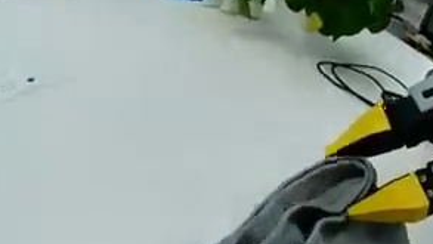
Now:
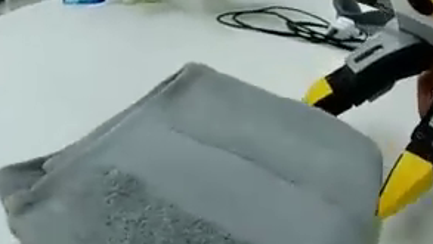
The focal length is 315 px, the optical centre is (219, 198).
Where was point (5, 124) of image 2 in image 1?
[91, 157]
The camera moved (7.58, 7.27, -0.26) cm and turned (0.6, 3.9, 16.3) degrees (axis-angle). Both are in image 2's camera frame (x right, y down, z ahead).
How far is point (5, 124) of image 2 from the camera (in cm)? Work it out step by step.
Match in image 1: (91, 157)
Lens distortion: too large to triangulate
Estimated depth ~ 24.4 cm
